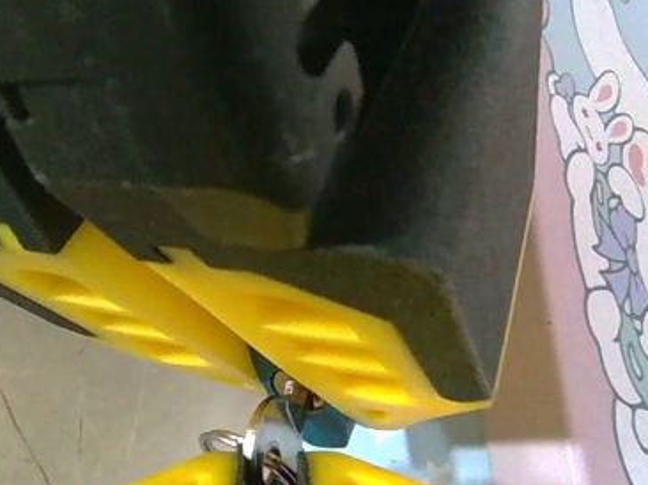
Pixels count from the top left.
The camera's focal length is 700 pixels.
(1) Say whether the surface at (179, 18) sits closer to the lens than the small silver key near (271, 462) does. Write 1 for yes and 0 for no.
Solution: 1
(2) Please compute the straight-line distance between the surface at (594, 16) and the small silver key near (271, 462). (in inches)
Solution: 4 in
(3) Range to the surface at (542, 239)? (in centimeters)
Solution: 11 cm
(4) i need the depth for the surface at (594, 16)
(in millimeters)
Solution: 147 mm
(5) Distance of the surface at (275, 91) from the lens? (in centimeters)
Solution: 3 cm
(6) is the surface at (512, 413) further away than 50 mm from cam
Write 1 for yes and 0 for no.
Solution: 1
